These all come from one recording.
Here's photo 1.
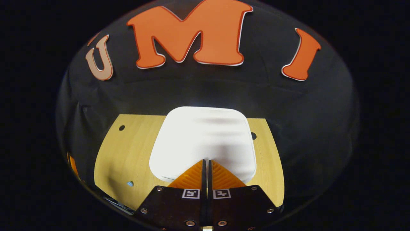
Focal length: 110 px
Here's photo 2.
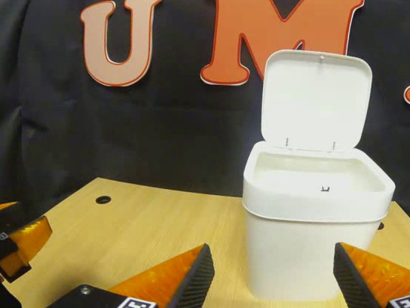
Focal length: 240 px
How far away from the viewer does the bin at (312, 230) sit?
241 mm
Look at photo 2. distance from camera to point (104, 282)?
381 mm
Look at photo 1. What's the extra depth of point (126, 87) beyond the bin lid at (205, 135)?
126 mm
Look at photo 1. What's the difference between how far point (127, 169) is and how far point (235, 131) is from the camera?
118 mm
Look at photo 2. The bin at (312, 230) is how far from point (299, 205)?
44 mm
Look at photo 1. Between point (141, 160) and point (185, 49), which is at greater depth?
point (141, 160)
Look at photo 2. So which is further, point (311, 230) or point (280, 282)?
point (280, 282)
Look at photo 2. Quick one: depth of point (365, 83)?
313 mm
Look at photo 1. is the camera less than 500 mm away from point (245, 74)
yes
